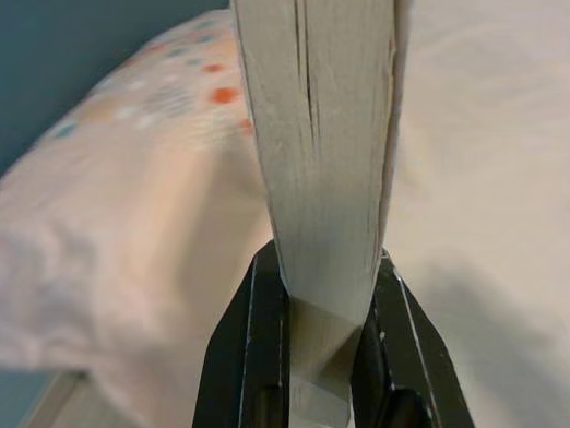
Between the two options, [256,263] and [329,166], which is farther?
[256,263]

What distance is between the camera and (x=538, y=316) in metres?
0.396

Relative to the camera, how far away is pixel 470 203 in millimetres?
483

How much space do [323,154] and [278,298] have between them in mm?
27

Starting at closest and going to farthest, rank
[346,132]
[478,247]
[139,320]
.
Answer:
[346,132], [139,320], [478,247]

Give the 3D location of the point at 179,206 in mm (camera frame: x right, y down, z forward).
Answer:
(-95, -6, 408)

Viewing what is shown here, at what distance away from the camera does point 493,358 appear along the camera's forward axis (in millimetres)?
385

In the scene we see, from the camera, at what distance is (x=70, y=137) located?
0.476m

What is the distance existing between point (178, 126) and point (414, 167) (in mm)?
274

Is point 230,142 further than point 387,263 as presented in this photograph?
Yes

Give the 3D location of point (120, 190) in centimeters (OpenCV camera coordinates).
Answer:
(-15.4, -2.2, 42.0)

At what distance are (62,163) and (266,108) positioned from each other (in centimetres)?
45.2

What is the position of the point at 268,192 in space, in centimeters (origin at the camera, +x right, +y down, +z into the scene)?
(-0.2, -0.3, 6.6)

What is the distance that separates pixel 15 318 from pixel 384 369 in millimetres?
447

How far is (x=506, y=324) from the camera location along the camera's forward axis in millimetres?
399

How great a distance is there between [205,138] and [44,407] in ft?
2.293

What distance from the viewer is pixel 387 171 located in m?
0.061

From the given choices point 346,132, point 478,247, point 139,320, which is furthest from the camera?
point 478,247

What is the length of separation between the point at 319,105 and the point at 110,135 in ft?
1.467

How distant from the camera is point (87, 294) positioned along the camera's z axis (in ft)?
1.267

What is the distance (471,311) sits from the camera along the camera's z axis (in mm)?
414

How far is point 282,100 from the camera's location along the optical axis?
6.0 centimetres

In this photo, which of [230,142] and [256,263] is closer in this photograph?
[256,263]
